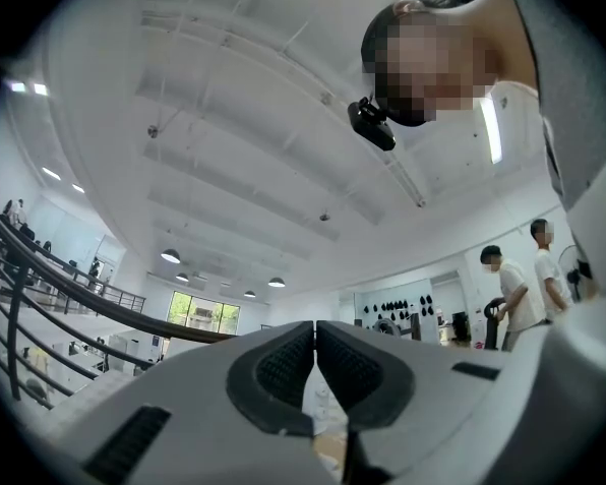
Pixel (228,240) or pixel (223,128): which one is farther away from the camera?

pixel (228,240)

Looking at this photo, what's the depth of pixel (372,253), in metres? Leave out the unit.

3.48

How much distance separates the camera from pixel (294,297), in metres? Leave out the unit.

5.96

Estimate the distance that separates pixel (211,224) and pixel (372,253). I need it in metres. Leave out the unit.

4.40

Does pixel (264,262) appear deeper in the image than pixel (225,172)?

yes

